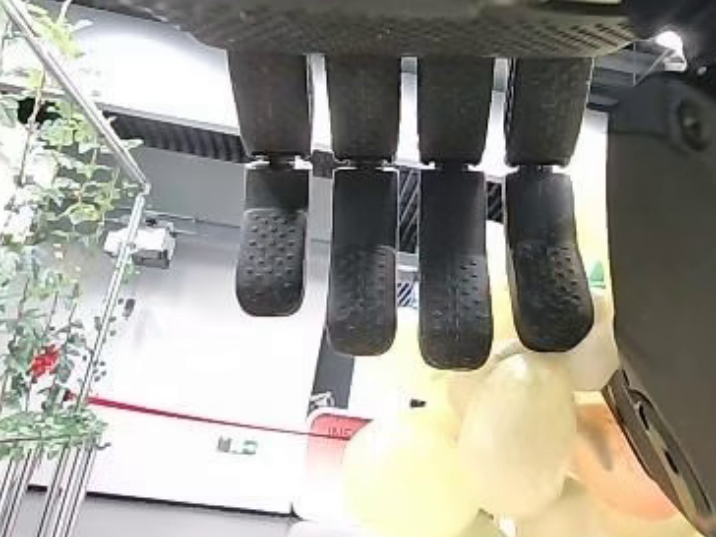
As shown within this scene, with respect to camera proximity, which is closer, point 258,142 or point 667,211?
point 667,211

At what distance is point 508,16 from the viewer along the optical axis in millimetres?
69

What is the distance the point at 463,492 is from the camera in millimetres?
120

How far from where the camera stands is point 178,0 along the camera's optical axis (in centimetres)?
6.2

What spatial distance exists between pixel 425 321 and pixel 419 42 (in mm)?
63

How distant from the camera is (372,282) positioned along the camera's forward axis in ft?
0.437

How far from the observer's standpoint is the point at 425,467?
12.1 centimetres

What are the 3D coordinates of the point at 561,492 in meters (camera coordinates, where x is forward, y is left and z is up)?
(0.120, -0.041, -0.045)

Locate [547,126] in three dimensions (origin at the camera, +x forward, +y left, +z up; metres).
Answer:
(0.124, -0.041, 0.030)

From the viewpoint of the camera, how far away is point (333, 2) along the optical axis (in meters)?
0.060

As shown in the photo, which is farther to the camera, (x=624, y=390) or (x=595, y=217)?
(x=595, y=217)

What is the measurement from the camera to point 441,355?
0.123 metres

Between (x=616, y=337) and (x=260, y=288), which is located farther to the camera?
(x=260, y=288)

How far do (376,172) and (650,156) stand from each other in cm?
8.0

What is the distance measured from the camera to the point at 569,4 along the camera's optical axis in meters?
0.065

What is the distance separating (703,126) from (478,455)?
0.247 ft

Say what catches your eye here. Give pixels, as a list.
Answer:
- grapes [459, 522]

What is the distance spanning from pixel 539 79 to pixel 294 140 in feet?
0.178
